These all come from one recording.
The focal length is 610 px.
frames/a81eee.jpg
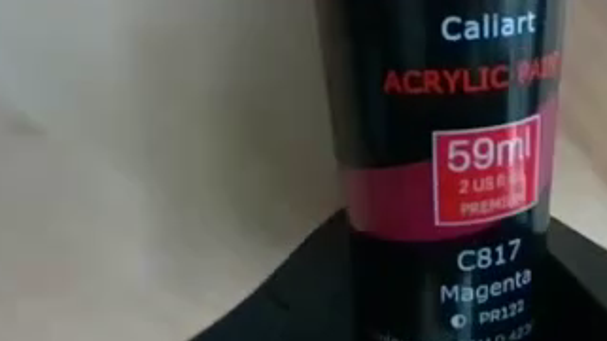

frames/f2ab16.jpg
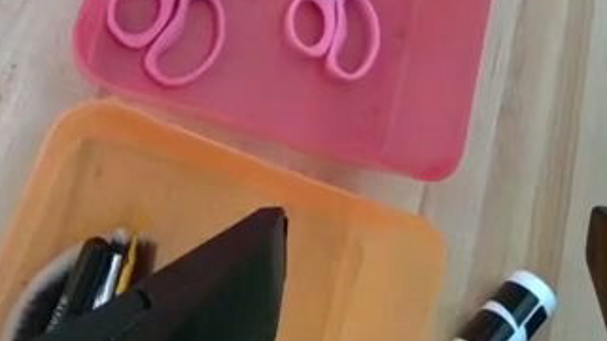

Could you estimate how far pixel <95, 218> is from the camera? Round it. It's about 30 centimeters away.
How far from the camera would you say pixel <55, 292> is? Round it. About 29 centimeters from the camera.
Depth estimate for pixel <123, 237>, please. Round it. Somewhere near 29 centimeters.
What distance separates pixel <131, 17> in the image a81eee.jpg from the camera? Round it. That's 10 centimeters.
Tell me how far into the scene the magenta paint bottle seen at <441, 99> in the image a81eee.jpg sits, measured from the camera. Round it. 7 centimeters from the camera.
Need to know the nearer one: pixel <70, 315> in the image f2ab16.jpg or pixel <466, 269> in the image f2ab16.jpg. It looks like pixel <70, 315> in the image f2ab16.jpg is nearer.
